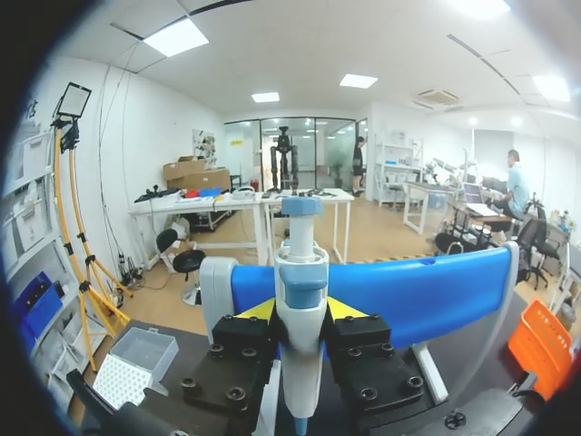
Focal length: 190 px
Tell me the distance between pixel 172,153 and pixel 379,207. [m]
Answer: 4.27 metres
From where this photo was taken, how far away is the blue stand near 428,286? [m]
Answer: 0.11 metres
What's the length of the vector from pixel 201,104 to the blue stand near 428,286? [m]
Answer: 4.84 metres
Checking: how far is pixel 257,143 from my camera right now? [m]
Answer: 5.17 metres
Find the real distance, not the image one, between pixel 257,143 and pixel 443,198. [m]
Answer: 5.25 metres
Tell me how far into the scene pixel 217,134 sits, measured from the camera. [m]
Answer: 4.43 metres
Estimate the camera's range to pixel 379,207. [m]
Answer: 4.01 metres
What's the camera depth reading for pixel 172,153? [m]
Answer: 2.60 metres
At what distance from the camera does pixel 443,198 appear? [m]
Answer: 3.72 metres
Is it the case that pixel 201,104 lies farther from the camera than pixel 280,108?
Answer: no
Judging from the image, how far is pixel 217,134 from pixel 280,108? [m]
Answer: 1.92 metres
